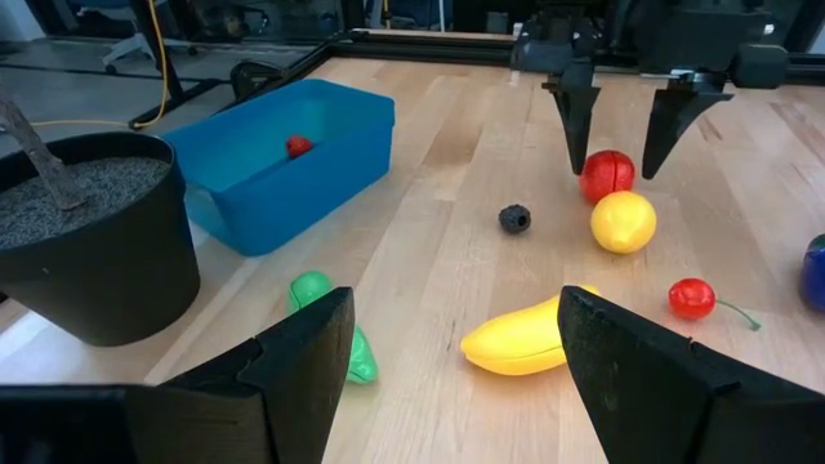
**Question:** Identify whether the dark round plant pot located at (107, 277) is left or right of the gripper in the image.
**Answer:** left

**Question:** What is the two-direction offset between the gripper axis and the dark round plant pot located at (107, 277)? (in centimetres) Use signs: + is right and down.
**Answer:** [-17.6, 4.1]

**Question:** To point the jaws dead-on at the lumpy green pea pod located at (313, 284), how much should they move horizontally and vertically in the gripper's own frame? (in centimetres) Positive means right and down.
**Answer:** [-7.4, 6.1]

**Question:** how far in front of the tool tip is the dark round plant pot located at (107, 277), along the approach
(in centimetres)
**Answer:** 10.4

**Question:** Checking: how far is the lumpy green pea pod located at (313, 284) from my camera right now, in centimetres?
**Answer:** 25.8

